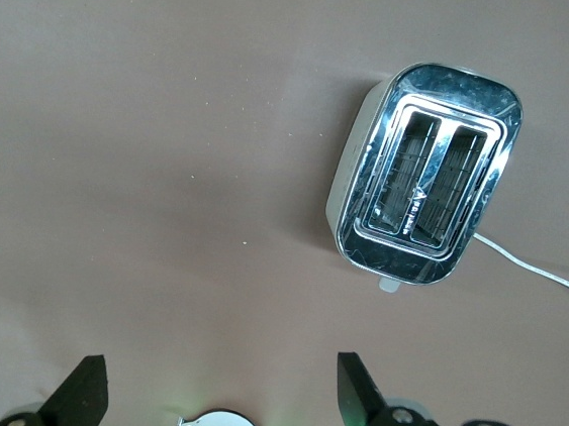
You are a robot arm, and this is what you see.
The distance from the fingertips to the toaster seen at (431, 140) is 38.0 centimetres.
